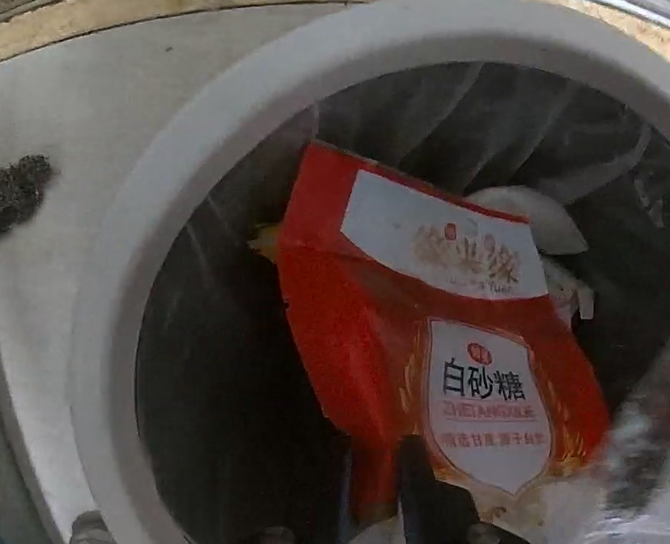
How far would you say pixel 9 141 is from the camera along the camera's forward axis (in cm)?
35.1

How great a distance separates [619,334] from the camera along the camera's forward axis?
0.706 ft

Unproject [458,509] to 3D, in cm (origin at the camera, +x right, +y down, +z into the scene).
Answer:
(2.6, 4.9, 8.3)

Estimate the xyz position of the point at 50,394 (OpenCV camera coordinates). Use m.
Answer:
(-0.305, 0.120, 0.403)

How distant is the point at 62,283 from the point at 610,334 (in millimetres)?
446

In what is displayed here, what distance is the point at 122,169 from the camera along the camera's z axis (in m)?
0.362

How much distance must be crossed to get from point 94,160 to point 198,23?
0.493 feet

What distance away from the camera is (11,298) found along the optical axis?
1.246ft

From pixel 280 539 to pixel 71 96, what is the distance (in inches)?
16.52

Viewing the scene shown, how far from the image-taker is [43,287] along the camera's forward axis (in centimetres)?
38.0

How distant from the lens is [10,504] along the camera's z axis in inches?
11.72

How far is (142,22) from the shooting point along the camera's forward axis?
1.106ft

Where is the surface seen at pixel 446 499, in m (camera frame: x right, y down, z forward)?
(0.024, 0.048, 0.087)

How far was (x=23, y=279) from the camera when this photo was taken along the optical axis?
37.6 centimetres

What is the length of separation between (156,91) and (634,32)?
46.3 centimetres

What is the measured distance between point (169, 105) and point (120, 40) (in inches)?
3.39

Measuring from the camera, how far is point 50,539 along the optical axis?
1.140ft
